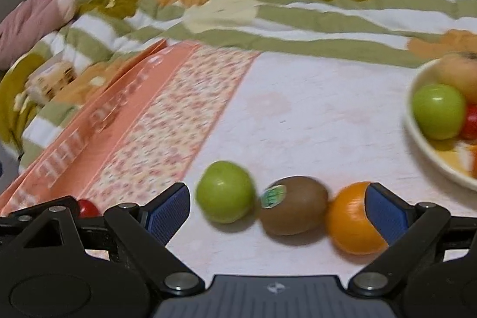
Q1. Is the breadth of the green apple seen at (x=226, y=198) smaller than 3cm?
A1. No.

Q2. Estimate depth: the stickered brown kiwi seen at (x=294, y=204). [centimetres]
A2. 23.7

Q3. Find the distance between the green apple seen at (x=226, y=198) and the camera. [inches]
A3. 10.0

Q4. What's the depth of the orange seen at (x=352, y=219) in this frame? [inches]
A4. 8.8

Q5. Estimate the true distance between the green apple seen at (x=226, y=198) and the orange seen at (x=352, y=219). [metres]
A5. 0.102

